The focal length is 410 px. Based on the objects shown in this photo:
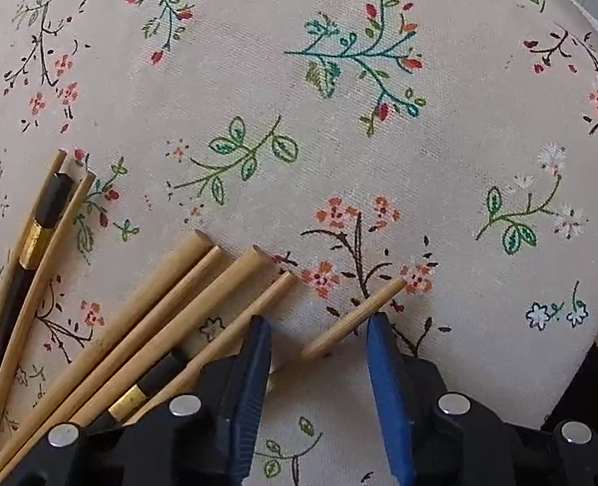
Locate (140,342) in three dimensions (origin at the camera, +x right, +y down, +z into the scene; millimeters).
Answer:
(-56, 35, 134)

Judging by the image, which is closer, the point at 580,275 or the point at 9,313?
the point at 580,275

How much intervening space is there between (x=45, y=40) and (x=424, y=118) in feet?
0.535

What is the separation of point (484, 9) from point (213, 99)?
9.8 centimetres

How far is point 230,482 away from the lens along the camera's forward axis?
67 mm

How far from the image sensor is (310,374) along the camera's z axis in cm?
12.7

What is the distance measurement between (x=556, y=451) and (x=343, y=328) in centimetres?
7.3

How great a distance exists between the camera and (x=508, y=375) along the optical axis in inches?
4.60

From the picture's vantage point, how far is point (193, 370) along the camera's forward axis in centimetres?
12.9

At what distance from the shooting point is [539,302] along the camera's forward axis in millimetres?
115

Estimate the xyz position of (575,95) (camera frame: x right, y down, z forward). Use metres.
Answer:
(0.093, -0.050, 0.109)

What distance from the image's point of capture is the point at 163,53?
0.132m

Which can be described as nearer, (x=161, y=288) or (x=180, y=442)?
(x=180, y=442)

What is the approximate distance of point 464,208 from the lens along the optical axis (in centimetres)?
11.8

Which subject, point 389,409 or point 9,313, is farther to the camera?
point 9,313

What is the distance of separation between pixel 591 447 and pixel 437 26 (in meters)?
0.127

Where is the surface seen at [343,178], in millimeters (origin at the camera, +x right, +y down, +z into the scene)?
(14, -20, 123)

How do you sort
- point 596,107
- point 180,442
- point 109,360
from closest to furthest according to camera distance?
point 180,442 < point 596,107 < point 109,360

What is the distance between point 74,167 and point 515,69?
0.531 feet

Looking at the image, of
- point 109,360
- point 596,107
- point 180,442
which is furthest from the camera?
point 109,360

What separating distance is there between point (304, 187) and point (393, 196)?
0.089ft

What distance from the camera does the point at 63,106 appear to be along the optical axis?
0.139 meters

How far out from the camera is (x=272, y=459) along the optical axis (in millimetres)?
130
